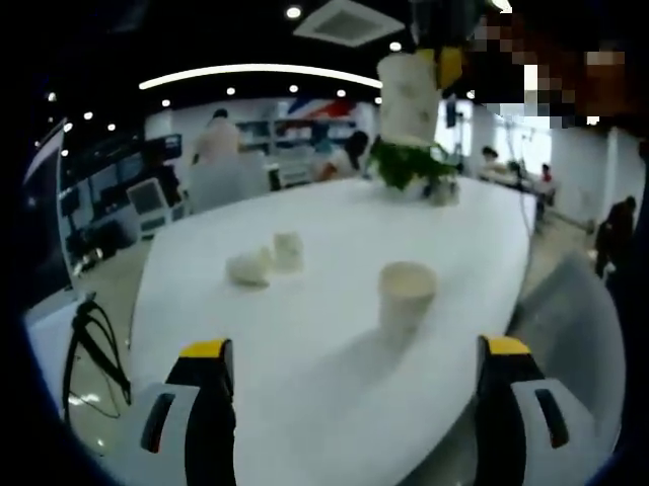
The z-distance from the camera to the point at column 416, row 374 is 22.9 cm.
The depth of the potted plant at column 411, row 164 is 81.5 cm.
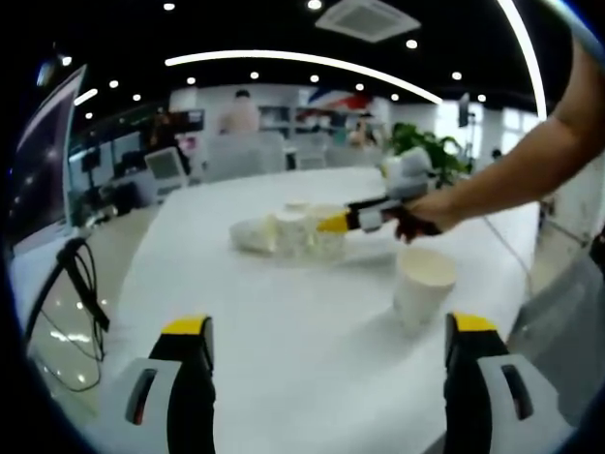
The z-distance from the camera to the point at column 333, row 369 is 17.8 cm.
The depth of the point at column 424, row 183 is 26.7 cm.
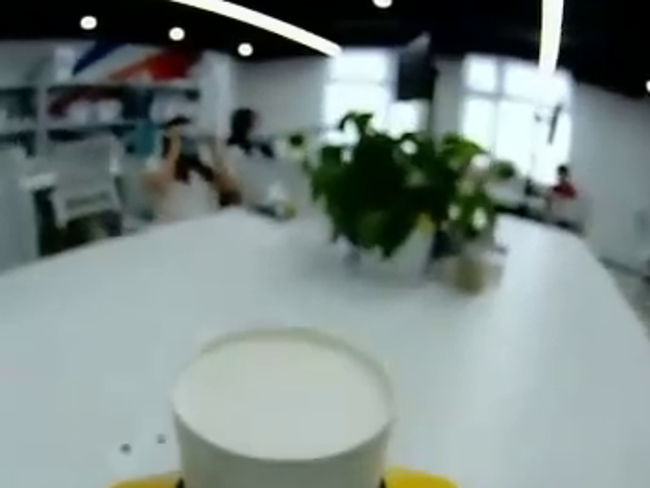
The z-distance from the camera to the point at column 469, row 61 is 492.3 cm.
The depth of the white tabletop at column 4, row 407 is 27.4 cm.
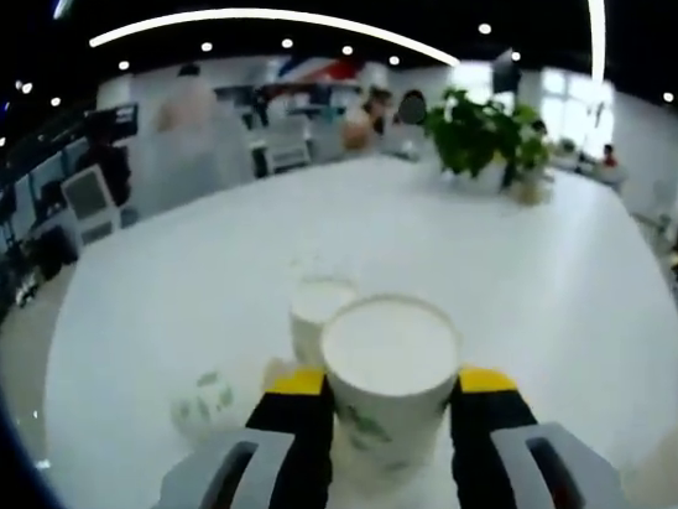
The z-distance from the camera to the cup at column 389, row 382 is 7.5 cm.
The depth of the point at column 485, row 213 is 53.3 cm.
